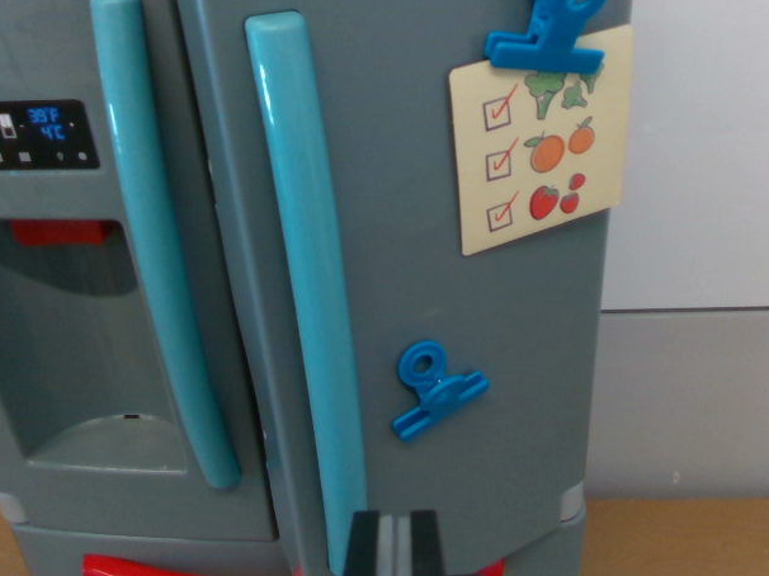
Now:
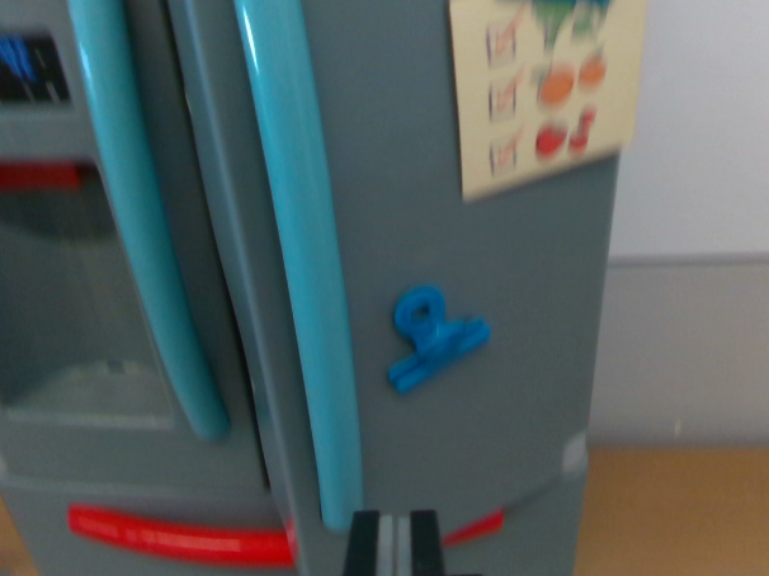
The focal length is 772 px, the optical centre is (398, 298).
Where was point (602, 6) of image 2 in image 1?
[589, 84]
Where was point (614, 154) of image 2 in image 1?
[605, 215]
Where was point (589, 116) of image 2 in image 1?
[579, 181]
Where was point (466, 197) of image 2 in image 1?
[465, 254]
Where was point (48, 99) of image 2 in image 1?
[78, 163]
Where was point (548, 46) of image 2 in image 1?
[540, 118]
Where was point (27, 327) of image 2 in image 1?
[48, 379]
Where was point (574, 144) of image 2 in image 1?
[565, 207]
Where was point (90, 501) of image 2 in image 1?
[103, 550]
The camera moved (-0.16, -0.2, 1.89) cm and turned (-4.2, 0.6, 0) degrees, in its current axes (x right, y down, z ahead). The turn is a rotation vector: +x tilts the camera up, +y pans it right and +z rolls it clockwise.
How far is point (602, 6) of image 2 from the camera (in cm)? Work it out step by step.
Same point in image 1: (589, 84)
Lens distortion: small
Without the rotation = (589, 84) rotated by (4.2, -0.6, 0) degrees = (585, 22)
Parallax in x = 585 − 602 = -17 px
Pixels from centre = 585 − 398 = 187 px
Depth = (focal length × move right − pixels from centre × move ahead) ÷ parallax = (772 × (-0.16) − 187 × 1.89) ÷ (-17) = (-123.52 − 353.43) ÷ (-17) = -476.95 ÷ (-17) = 28.1 cm
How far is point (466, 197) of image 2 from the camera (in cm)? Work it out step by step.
Same point in image 1: (465, 254)
Lens distortion: small
Without the rotation = (465, 254) rotated by (4.2, -0.6, 0) degrees = (457, 197)
Parallax in x = 457 − 466 = -9 px, too small to triangulate
Estimated depth ≈ 29.0 cm
